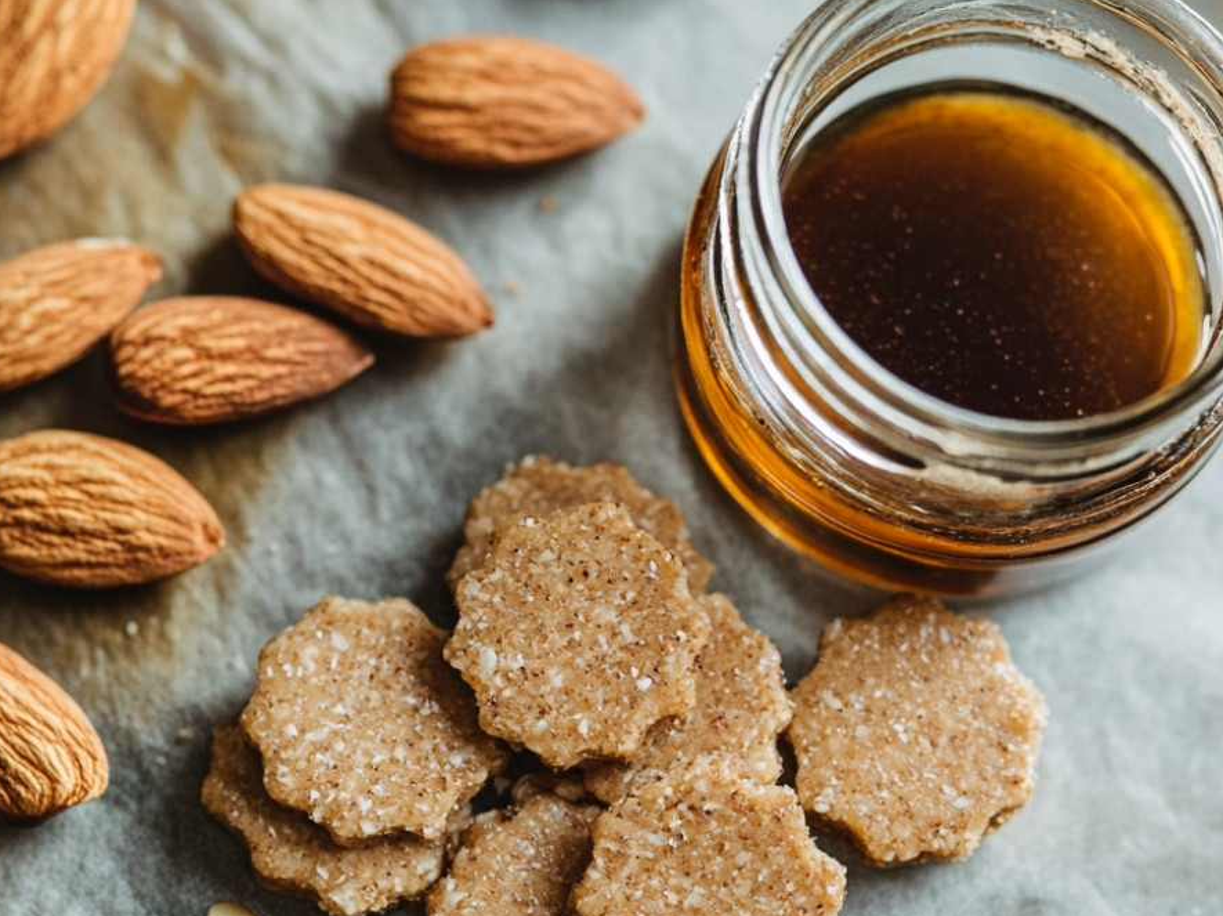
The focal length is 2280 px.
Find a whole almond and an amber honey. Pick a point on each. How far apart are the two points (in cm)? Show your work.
Whole almond: pixel (225, 358), depth: about 21.3 cm
Amber honey: pixel (998, 252), depth: about 20.0 cm
Offset across the image: about 7.0 cm
Depth offset = 21.3 - 20.0 = 1.3 cm
Straight-line distance = sqrt(offset across the image^2 + depth offset^2) = sqrt(7.0^2 + 1.3^2) = 7.1 cm
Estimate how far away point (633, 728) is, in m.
0.202
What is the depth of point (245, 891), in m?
0.210
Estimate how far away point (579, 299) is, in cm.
22.3
